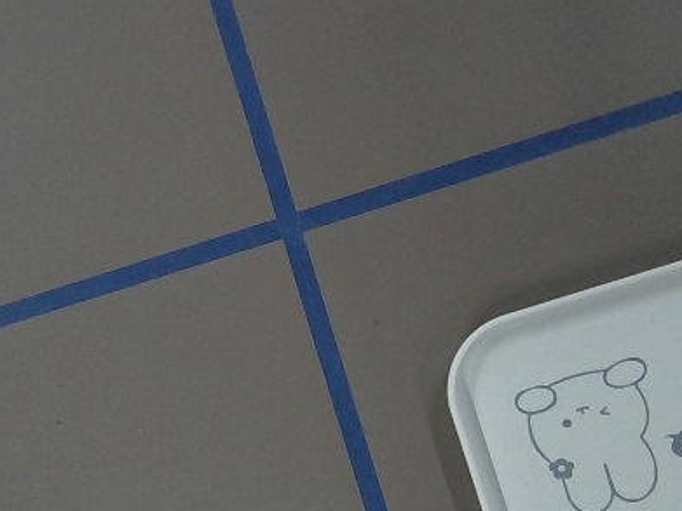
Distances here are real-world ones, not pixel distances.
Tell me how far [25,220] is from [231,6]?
14.1 centimetres

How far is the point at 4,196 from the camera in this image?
389mm

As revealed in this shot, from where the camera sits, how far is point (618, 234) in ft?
1.225

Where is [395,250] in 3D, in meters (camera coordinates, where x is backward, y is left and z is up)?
(-0.378, -0.025, 0.002)

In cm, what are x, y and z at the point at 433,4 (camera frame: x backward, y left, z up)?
(-38.5, -4.2, 11.5)

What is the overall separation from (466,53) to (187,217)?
5.89 inches

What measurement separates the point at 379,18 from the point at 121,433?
22.9cm

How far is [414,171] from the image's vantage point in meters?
0.380

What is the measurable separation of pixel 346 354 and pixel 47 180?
16.5 centimetres

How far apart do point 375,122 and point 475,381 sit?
0.419ft

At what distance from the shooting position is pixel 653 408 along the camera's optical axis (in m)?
0.365

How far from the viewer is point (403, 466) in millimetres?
370

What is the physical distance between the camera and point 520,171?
378mm

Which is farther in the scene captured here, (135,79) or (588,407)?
(135,79)

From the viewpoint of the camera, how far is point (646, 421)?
14.36 inches

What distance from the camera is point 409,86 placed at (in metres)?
0.383

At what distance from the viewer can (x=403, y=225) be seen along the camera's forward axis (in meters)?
0.379

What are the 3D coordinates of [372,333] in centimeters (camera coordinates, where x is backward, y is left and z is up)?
(-37.5, -1.5, -3.7)

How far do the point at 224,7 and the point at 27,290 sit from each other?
0.536 feet
